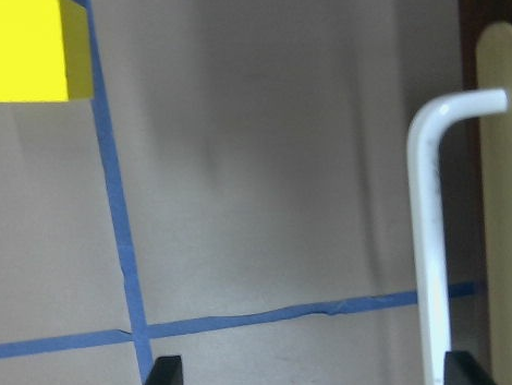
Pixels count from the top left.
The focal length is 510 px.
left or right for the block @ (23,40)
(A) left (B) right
(A)

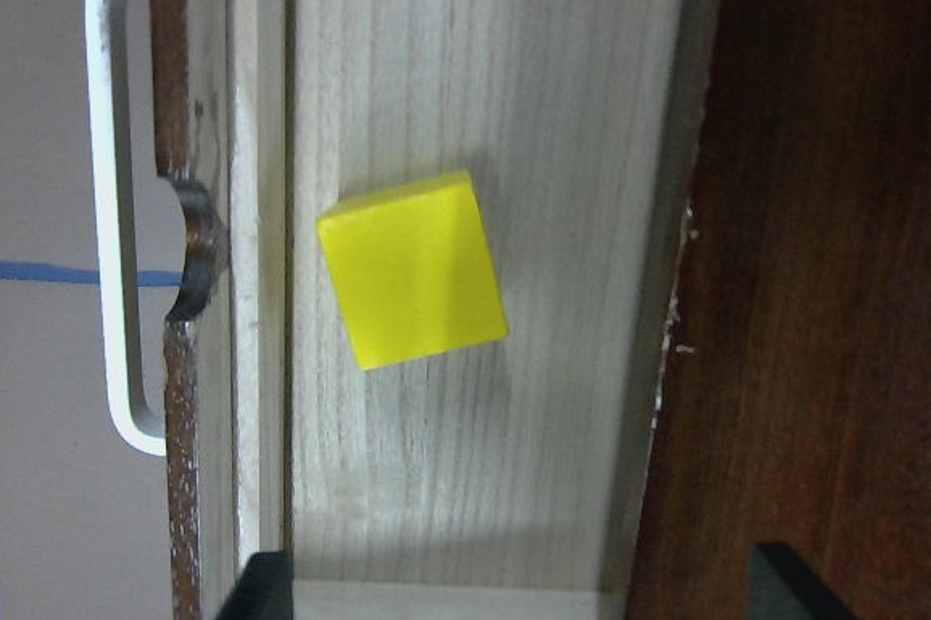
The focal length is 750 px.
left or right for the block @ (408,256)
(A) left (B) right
(A)

